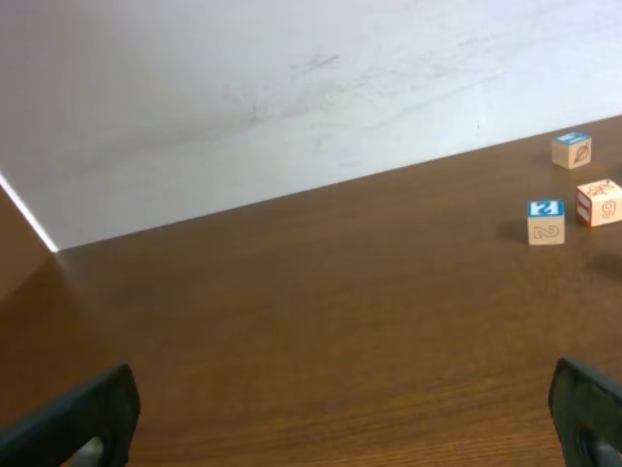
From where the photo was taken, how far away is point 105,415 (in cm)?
8.5

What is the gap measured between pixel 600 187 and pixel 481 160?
0.202m

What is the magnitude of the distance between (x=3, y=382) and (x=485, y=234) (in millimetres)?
513

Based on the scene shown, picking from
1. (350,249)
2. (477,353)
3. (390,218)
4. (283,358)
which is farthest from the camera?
(390,218)

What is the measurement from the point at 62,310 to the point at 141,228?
193 mm

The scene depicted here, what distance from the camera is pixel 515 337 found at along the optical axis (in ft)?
0.961

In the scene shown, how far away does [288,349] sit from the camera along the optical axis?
360 mm

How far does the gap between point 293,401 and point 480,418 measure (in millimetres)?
132

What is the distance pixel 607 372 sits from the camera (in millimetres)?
247

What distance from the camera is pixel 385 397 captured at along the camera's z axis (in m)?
0.288

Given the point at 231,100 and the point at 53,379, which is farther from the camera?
the point at 231,100

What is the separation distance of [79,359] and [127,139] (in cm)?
32.6

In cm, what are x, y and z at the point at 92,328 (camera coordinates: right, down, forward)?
(-24.2, 10.6, 48.8)

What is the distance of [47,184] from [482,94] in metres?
0.661

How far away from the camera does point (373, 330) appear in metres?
0.347

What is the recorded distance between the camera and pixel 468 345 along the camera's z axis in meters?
0.301

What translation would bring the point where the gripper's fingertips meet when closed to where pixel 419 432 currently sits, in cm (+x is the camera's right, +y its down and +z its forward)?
(6.1, 9.1, 16.3)

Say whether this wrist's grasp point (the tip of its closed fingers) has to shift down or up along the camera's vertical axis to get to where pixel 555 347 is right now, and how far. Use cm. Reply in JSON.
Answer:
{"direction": "down", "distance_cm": 4.5}

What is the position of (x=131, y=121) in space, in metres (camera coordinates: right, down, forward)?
(-0.253, -0.159, 0.618)

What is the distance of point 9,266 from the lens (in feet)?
2.174

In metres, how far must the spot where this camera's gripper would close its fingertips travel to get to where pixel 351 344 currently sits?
0.253

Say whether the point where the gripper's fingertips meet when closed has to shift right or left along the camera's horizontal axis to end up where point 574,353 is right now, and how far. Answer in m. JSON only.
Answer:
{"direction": "right", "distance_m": 0.170}

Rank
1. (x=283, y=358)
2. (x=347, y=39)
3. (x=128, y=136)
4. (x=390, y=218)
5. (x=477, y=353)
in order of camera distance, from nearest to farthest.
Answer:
(x=477, y=353) < (x=283, y=358) < (x=390, y=218) < (x=347, y=39) < (x=128, y=136)

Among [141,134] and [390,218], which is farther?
[141,134]

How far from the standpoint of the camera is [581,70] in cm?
52.2

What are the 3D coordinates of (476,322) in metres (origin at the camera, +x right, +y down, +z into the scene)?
(0.129, 0.069, 0.318)

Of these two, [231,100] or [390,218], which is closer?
[390,218]
